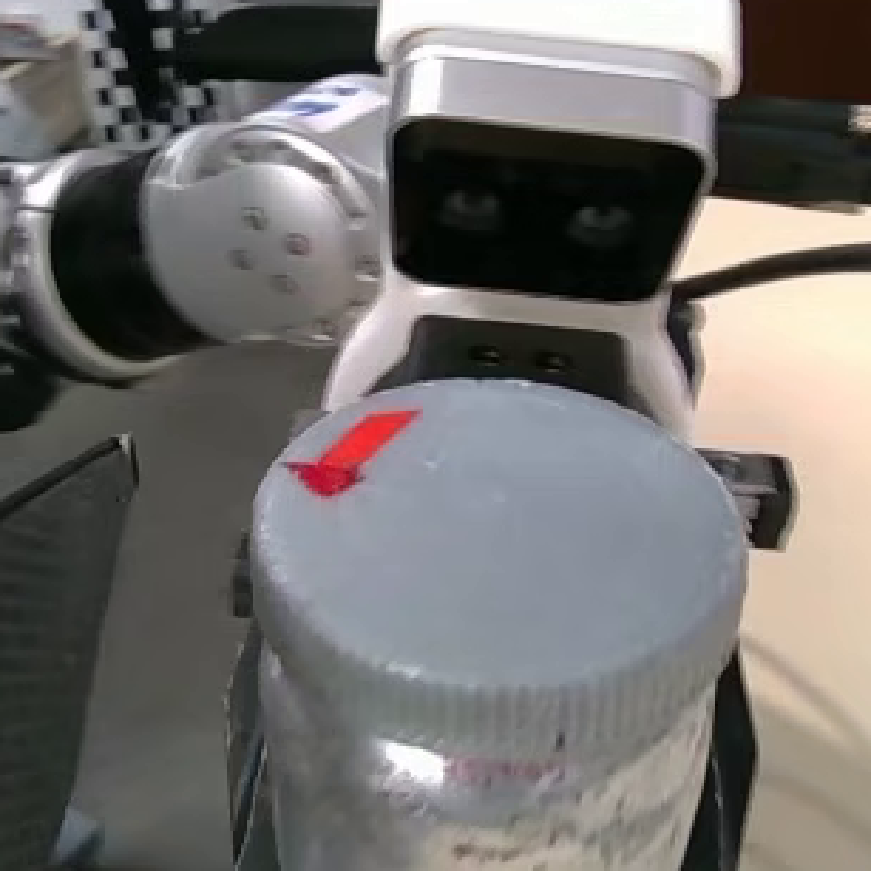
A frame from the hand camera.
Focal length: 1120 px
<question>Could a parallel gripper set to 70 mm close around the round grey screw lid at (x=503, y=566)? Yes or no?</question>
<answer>yes</answer>
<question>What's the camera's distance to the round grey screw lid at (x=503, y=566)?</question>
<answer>Roughly 0.084 m from the viewpoint.</answer>
